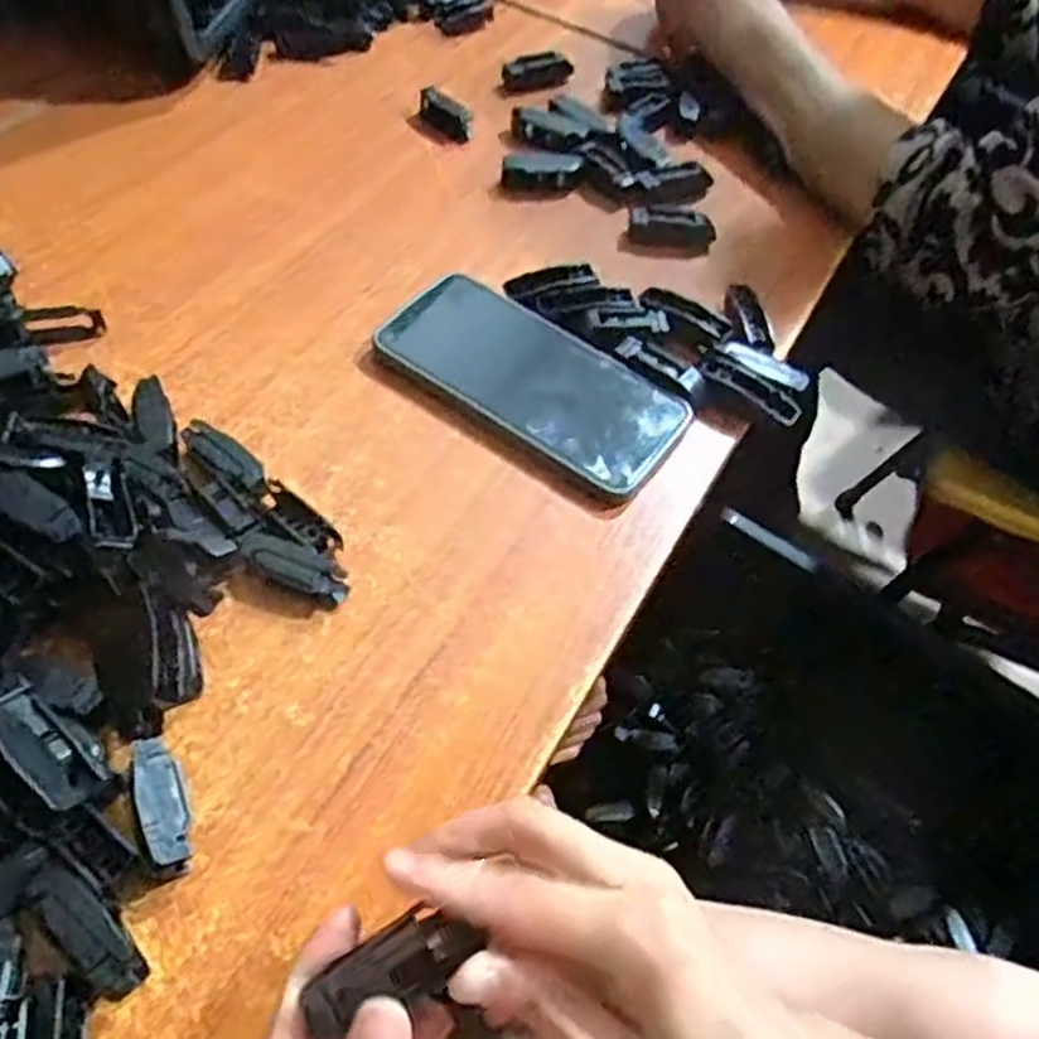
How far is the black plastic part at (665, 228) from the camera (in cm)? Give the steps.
Endpoints: (627, 223), (716, 235)
Actual span ≈ 5.7 cm
Apparent span = √((716 − 627)² + (235 − 223)²) = 90 px
Focal length ≈ 850 px
Distance = focal length × actual span / apparent span = 850 × 5.7 / 90 = 53.8 cm
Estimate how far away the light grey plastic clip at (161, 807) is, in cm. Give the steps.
Endpoints: (148, 739), (175, 874)
Actual span ≈ 5.1 cm
Apparent span = √((175 − 148)² + (874 − 739)²) = 138 px
Distance = focal length × actual span / apparent span = 850 × 5.1 / 138 = 31.4 cm
